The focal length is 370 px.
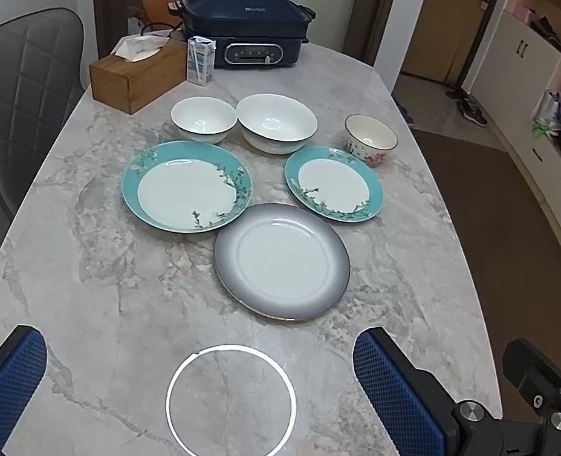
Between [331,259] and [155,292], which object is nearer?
[155,292]

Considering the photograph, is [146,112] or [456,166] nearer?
[146,112]

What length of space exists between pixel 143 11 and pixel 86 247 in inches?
40.55

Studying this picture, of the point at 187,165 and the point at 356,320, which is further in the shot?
the point at 187,165

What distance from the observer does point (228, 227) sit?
555mm

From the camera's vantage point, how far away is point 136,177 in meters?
0.578

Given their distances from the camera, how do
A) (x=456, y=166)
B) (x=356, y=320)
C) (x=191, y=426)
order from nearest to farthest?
(x=191, y=426) → (x=356, y=320) → (x=456, y=166)

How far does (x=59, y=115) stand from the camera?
3.053 ft

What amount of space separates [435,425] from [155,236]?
20.25 inches

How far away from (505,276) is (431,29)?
2.236 m

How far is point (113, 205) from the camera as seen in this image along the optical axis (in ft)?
1.811

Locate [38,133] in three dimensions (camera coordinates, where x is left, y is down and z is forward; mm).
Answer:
(677, -276, 877)

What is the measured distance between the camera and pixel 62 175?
0.568 meters

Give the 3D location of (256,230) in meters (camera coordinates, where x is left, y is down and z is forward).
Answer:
(0.037, 0.003, 0.565)

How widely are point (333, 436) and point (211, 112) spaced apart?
588 mm

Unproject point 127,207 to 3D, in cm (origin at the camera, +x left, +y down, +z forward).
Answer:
(24.1, -3.2, 55.6)

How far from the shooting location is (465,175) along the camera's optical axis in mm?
2240

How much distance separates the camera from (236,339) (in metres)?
0.463

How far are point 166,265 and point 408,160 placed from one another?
1.913 ft

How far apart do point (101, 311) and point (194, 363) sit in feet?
0.466

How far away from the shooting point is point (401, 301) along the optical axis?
0.559m

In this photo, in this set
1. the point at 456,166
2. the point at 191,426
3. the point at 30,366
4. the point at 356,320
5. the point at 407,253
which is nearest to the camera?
the point at 30,366

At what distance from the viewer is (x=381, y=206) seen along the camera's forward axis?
663 millimetres
